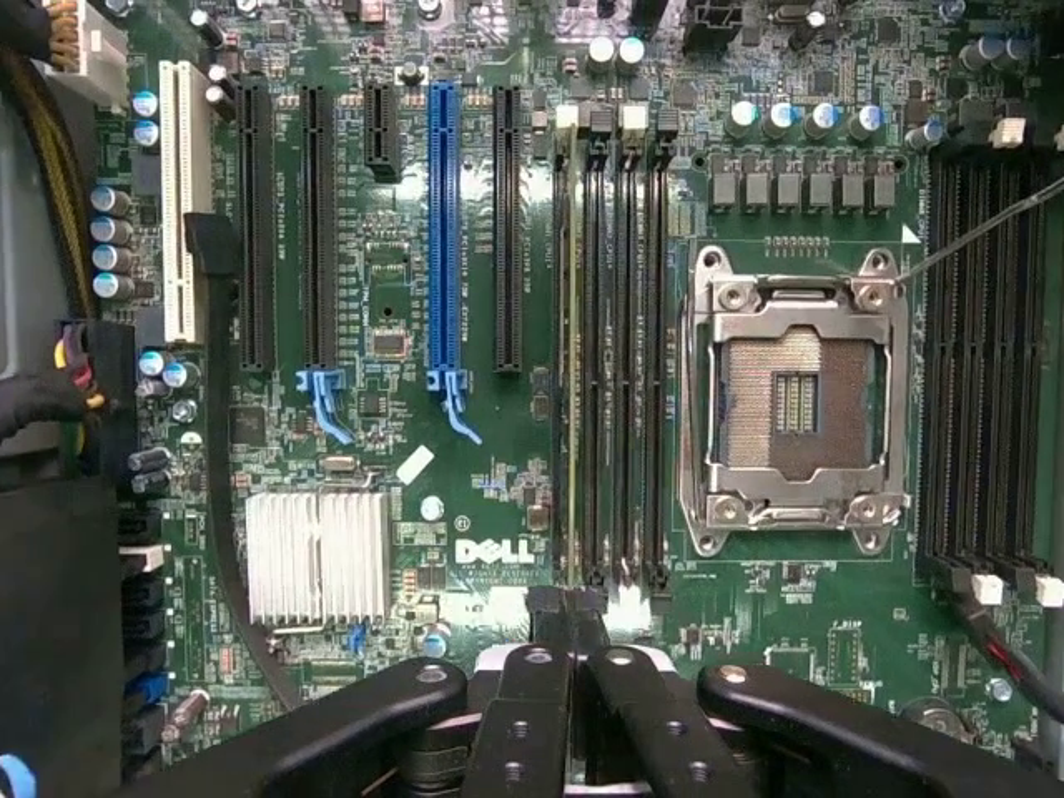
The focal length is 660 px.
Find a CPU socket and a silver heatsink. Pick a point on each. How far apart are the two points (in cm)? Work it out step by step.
CPU socket: pixel (792, 361), depth ≈ 21.6 cm
Silver heatsink: pixel (316, 544), depth ≈ 21.3 cm
Difference across the image ≈ 16.7 cm
Depth difference = 21.6 − 21.3 = 0.3 cm
Distance = √(difference across the image² + depth difference²) = √(16.7² + 0.3²) = 16.7 cm
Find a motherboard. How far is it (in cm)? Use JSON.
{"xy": [592, 320], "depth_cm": 21.5}
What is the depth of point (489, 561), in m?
0.221
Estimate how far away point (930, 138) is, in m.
0.208
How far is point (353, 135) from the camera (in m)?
0.214
